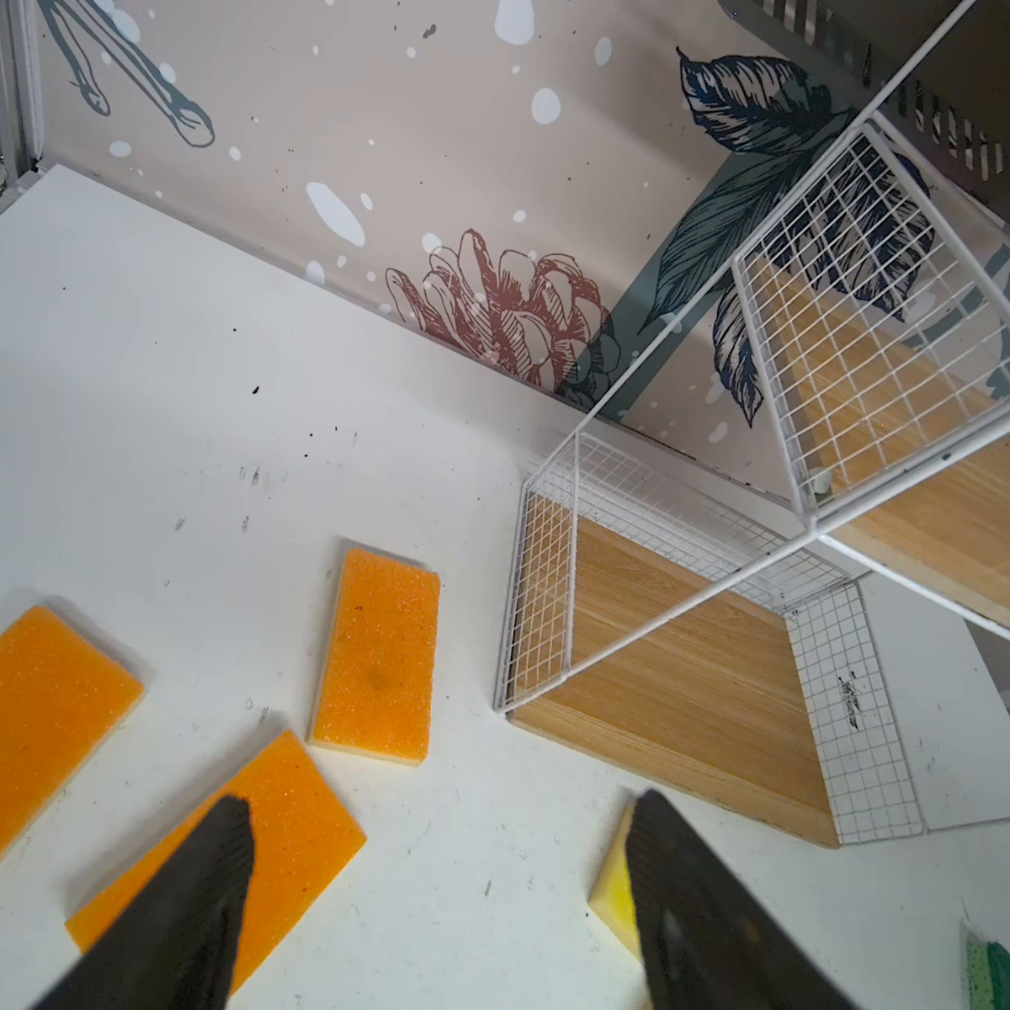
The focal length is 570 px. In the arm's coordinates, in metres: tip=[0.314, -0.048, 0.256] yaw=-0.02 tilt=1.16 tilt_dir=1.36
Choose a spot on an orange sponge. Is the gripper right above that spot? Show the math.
Orange sponge: pixel (279, 831)
Going straight down, the gripper lands at: (218, 912)
Error right in the image ~ 0.019 m
Error up in the image ~ 0.030 m
Image right, in the arm's axes = (cos(yaw), sin(yaw)) = (cos(-0.02), sin(-0.02)) = (1.000, -0.020)
Image up, in the arm's axes = (-sin(yaw), cos(yaw)) = (0.020, 1.000)
Move = error right * image right + error up * image up = 0.019 * (1.000, -0.020) + 0.030 * (0.020, 1.000) = (0.020, 0.030) m
New position = tip + move = (0.314, -0.048) + (0.020, 0.030) = (0.334, -0.018) m
Distance to move = sqrt(0.020**2 + 0.030**2) = 0.036 m
Lined up (within 0.02 m)? 0.036 >= 0.02, so no
